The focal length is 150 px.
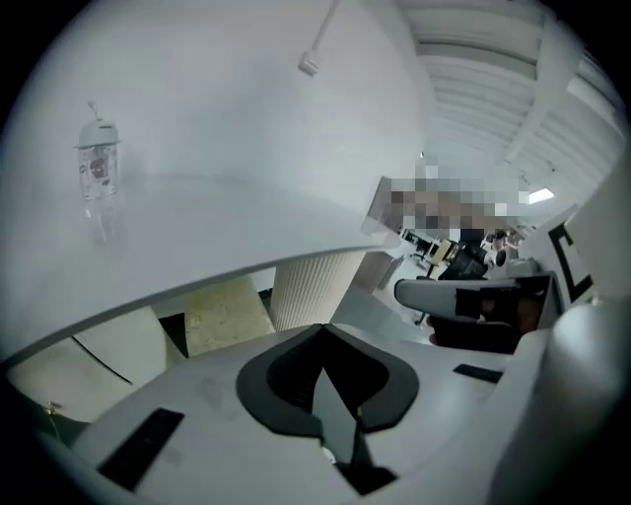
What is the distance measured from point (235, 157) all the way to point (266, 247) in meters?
0.48

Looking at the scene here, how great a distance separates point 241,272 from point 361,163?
41.26 inches

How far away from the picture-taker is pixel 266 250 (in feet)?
0.57

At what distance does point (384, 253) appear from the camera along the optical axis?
1291mm

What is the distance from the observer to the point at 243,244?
0.551 feet

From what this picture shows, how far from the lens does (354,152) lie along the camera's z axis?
80.4 cm

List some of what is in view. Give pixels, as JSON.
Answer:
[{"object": "stool seat", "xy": [227, 316]}]

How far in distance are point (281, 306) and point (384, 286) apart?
1.77 meters

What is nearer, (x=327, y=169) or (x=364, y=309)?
(x=327, y=169)

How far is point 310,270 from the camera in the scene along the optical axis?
0.41 m

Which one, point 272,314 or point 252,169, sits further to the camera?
point 272,314

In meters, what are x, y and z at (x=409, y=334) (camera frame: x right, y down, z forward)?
(0.747, 0.677, 1.011)

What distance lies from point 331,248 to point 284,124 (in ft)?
1.88

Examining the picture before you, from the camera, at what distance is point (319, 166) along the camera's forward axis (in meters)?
0.70

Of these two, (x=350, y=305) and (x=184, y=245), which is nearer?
(x=184, y=245)

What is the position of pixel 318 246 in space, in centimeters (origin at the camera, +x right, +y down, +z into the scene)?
(0.1, -0.9, 22.7)

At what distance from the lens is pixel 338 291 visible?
0.48 m

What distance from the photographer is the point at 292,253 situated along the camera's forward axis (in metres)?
0.18
